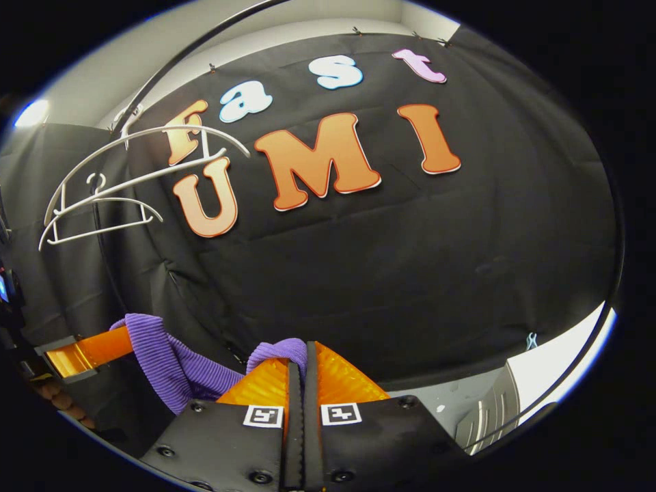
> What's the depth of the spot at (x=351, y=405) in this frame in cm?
6.6 centimetres
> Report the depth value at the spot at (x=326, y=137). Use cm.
69.2 centimetres
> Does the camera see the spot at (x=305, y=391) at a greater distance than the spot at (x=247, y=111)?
Nope
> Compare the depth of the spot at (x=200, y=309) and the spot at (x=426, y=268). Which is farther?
The spot at (x=200, y=309)
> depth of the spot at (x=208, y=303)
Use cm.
94.4 centimetres
